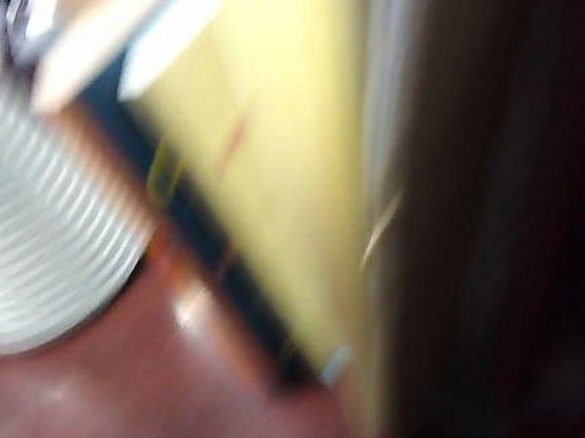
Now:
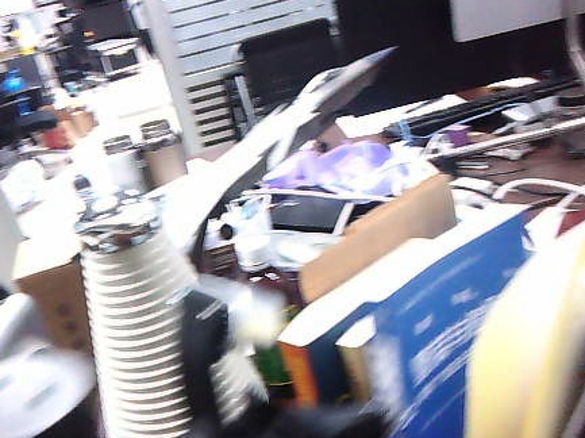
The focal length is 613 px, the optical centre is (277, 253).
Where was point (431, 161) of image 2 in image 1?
out of view
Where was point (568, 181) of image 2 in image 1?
out of view
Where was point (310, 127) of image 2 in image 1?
out of view
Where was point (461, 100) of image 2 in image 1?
out of view
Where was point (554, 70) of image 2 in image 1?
out of view
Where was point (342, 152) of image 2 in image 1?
out of view
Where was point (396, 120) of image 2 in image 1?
out of view
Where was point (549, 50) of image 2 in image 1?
out of view
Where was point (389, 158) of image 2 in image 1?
out of view
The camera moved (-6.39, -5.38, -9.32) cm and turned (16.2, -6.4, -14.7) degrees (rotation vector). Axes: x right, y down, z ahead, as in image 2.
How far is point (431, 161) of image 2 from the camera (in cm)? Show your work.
Same point in image 1: out of view, so can't triangulate
Depth by eye ≈ 103.3 cm
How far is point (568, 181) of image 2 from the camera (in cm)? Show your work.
Same point in image 1: out of view, so can't triangulate
Depth by eye ≈ 91.6 cm
